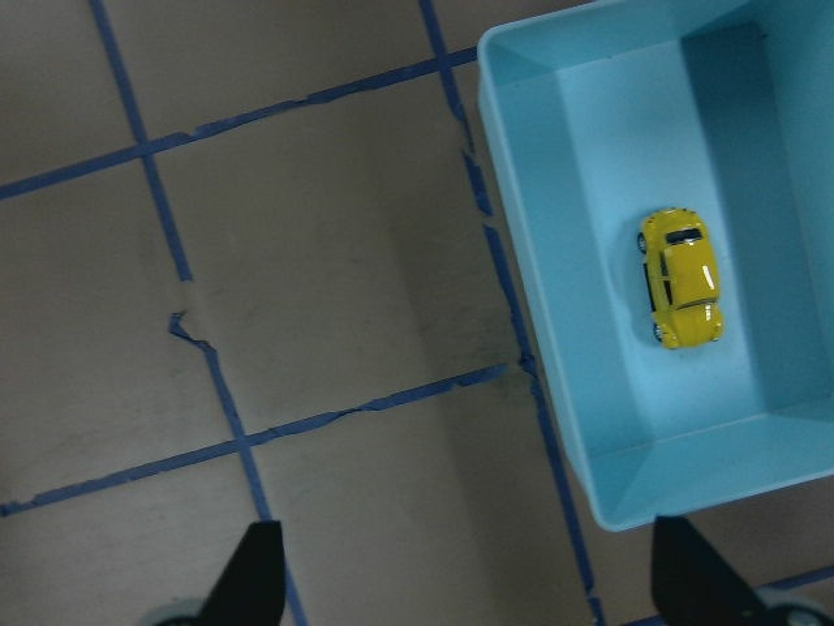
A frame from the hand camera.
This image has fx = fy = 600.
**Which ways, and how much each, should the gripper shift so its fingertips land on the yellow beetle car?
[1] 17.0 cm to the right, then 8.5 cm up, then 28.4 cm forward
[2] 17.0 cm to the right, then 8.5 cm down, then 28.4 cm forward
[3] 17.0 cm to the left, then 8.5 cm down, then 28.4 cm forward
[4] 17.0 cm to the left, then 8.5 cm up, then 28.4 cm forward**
[1]

